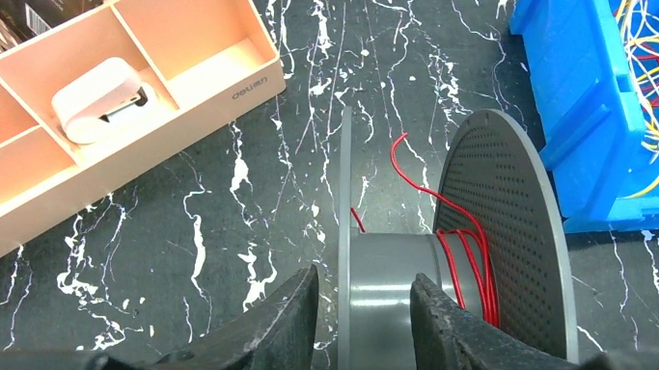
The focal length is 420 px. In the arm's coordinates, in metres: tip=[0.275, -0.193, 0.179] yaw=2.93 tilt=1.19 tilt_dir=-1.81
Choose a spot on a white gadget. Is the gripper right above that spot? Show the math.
White gadget: pixel (96, 88)
Spot straight below the gripper: (358, 292)
Gap right in the picture: about -0.175 m
Gap up in the picture: about 0.149 m
Picture right, in the arm's axes = (cos(yaw), sin(yaw)) = (cos(2.93), sin(2.93)) = (-0.978, 0.210)
Picture up, in the arm's axes = (-sin(yaw), cos(yaw)) = (-0.210, -0.978)
Move = gap right * picture right + gap up * picture up = -0.175 * (-0.978, 0.210) + 0.149 * (-0.210, -0.978) = (0.140, -0.182) m
Target = tip + move = (0.275, -0.193) + (0.140, -0.182) = (0.415, -0.375) m
Length of the move = sqrt(0.140^2 + (-0.182)^2) = 0.230 m
Lined up (within 0.02 m)? 0.230 >= 0.02, so no
